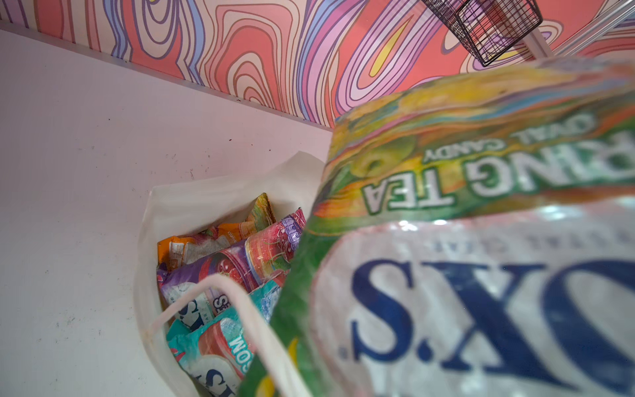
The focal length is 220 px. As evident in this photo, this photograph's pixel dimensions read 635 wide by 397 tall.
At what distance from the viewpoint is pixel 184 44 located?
455mm

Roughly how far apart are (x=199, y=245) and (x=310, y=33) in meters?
0.472

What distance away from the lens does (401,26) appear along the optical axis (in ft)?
1.696

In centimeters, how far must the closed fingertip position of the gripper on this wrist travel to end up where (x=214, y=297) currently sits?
14.0

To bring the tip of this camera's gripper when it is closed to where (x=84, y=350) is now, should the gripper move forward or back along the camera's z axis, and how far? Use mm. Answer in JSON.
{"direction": "forward", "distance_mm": 163}

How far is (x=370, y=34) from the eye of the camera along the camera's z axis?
1.700 feet

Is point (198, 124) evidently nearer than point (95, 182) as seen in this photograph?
No

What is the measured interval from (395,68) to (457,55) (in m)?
0.175

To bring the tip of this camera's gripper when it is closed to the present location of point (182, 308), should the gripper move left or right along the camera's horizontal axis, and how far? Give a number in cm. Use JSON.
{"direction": "left", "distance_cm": 11.4}

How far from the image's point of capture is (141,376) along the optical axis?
10.66 inches

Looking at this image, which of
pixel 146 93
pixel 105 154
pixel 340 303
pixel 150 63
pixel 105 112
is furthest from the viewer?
pixel 150 63

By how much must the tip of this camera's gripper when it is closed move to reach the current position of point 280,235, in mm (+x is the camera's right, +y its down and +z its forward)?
(-38, -13, 130)

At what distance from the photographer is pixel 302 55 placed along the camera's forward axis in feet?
1.723

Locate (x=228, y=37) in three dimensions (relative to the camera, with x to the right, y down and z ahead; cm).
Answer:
(-19.0, -30.8, 46.2)

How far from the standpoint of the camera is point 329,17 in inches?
18.56

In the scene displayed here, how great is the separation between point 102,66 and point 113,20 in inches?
3.19

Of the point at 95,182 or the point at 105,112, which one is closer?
the point at 95,182

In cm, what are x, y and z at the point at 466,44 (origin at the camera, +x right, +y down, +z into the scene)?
(30.0, -28.8, 45.1)

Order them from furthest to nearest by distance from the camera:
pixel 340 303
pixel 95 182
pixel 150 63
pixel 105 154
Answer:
pixel 150 63
pixel 105 154
pixel 95 182
pixel 340 303

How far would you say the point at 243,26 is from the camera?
454 mm

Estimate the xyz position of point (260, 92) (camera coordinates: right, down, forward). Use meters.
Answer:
(-0.155, -0.250, 0.580)

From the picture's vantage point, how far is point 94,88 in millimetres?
386

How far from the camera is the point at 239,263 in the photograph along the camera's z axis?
0.205 meters

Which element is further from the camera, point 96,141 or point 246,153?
point 246,153

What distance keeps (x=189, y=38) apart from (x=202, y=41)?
0.024 metres

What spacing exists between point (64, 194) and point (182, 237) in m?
0.230

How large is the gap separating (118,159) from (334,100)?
0.514 metres
